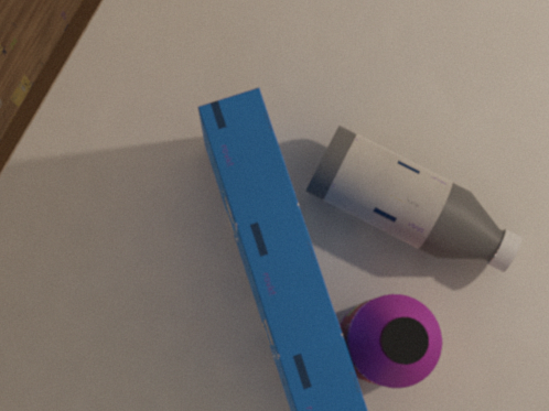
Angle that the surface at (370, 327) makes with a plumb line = 32°
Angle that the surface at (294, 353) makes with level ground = 0°
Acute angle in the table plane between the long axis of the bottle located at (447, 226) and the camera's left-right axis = 27°
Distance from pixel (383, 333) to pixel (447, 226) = 0.135 m
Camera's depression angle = 83°
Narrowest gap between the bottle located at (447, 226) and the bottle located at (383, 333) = 0.043 m
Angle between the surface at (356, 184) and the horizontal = 23°
